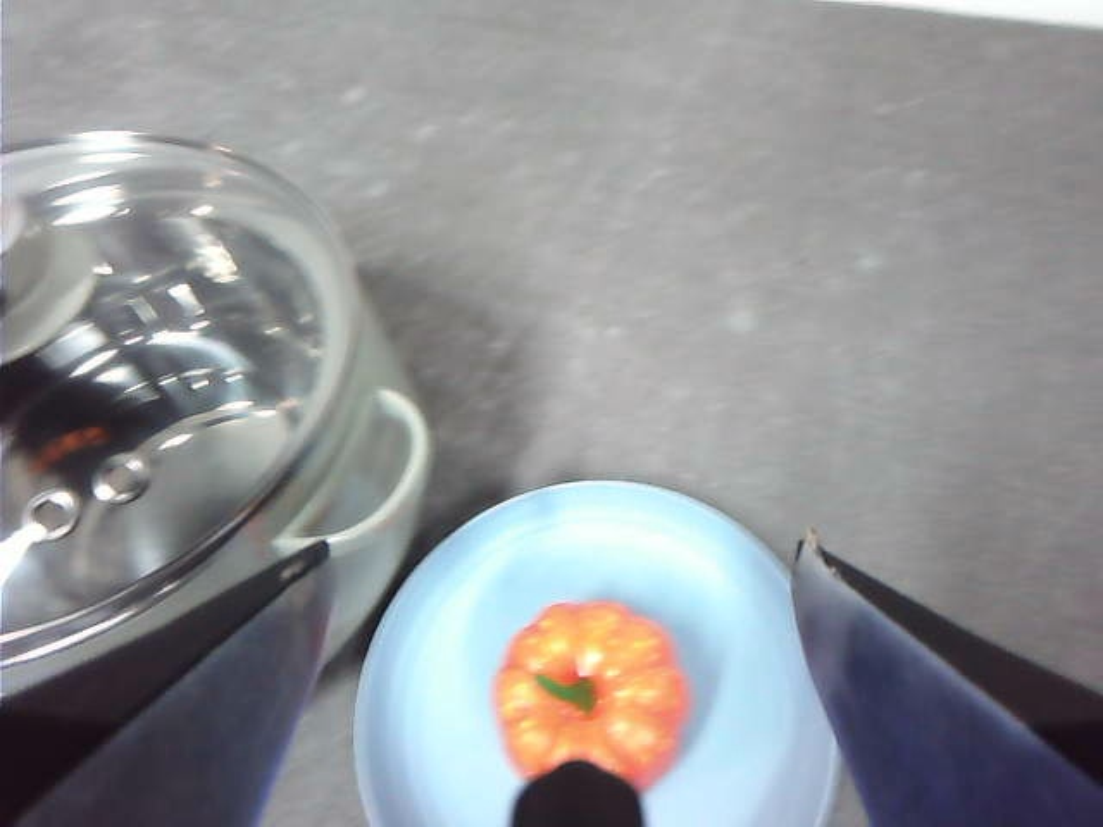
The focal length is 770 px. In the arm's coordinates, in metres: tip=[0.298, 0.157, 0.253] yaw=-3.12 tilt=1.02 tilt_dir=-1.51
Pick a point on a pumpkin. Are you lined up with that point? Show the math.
Pumpkin: pixel (595, 691)
Spot straight below the gripper: (596, 818)
Gap right in the picture: about 0.002 m
Gap up in the picture: about 0.033 m
Picture right, in the arm's axes = (cos(yaw), sin(yaw)) = (cos(-3.12), sin(-3.12)) = (-1.000, -0.022)
Picture up, in the arm's axes = (-sin(yaw), cos(yaw)) = (0.022, -1.000)
Move = gap right * picture right + gap up * picture up = 0.002 * (-1.000, -0.022) + 0.033 * (0.022, -1.000) = (-0.001, -0.033) m
Target = tip + move = (0.298, 0.157) + (-0.001, -0.033) = (0.297, 0.124) m
Length of the move = sqrt((-0.001)^2 + (-0.033)^2) = 0.033 m
Lined up (within 0.02 m)? 0.033 >= 0.02, so no
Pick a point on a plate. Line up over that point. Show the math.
Plate: pixel (655, 534)
Spot straight below the gripper: (596, 818)
Gap right in the picture: about 0.032 m
Gap up in the picture: about 0.120 m
Picture right, in the arm's axes = (cos(yaw), sin(yaw)) = (cos(-3.12), sin(-3.12)) = (-1.000, -0.022)
Picture up, in the arm's axes = (-sin(yaw), cos(yaw)) = (0.022, -1.000)
Move = gap right * picture right + gap up * picture up = 0.032 * (-1.000, -0.022) + 0.120 * (0.022, -1.000) = (-0.029, -0.121) m
Target = tip + move = (0.298, 0.157) + (-0.029, -0.121) = (0.269, 0.036) m
Length of the move = sqrt((-0.029)^2 + (-0.121)^2) = 0.124 m
Lined up already (within 0.02 m)? 0.124 >= 0.02, so no
